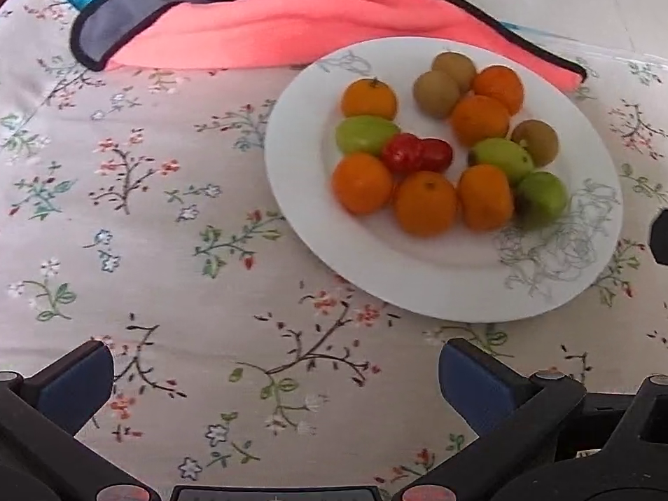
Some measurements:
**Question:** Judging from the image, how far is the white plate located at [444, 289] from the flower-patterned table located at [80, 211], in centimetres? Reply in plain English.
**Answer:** Straight-line distance, the white plate located at [444, 289] to the flower-patterned table located at [80, 211]: 19.0 centimetres.

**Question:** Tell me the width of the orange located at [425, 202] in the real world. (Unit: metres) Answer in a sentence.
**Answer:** To fit around the orange located at [425, 202], the fingers should spread 0.032 metres.

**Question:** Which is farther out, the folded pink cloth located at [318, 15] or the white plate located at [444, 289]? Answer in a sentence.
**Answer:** Between the folded pink cloth located at [318, 15] and the white plate located at [444, 289], the one lying at greater depth is the folded pink cloth.

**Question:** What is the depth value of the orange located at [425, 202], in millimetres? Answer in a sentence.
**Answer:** The estimated depth of the orange located at [425, 202] from the camera is 237 millimetres.

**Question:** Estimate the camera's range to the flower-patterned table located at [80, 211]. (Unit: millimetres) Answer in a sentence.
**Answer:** Along the camera's viewing axis, the flower-patterned table located at [80, 211] is 268 millimetres out.

